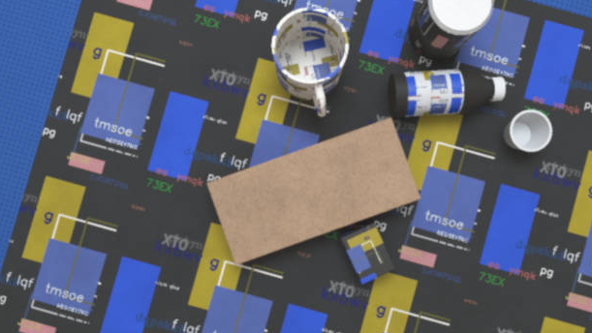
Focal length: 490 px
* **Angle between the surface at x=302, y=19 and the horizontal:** 90°
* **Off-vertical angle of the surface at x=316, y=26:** 0°
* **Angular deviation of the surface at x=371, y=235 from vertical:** 90°
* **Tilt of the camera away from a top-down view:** 4°
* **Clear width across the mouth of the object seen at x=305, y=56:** 8 cm
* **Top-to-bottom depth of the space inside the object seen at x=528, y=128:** 4 cm
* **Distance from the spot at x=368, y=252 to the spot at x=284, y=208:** 12 cm
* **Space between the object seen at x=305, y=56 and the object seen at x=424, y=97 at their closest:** 6 cm
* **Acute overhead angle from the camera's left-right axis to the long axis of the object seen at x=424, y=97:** 4°
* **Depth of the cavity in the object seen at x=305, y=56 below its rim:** 9 cm
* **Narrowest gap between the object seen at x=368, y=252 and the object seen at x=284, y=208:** 1 cm
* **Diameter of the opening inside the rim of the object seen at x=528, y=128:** 5 cm
